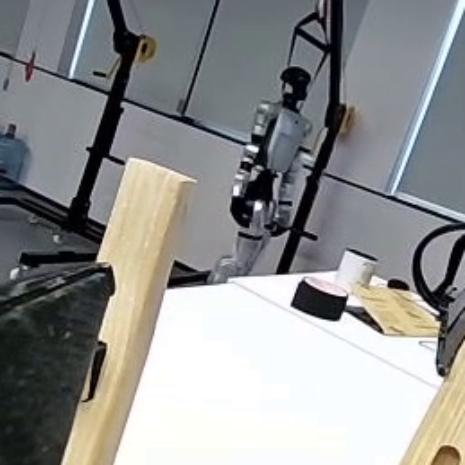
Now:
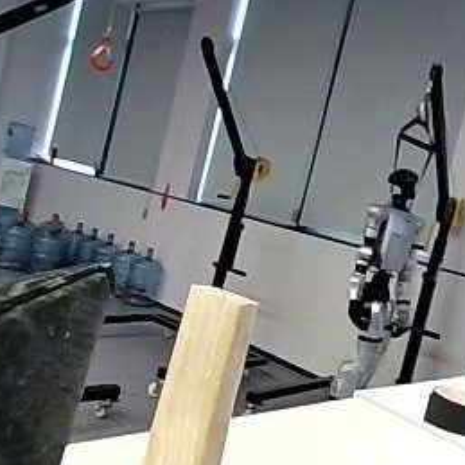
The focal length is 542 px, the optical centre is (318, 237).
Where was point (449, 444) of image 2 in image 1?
[311, 326]
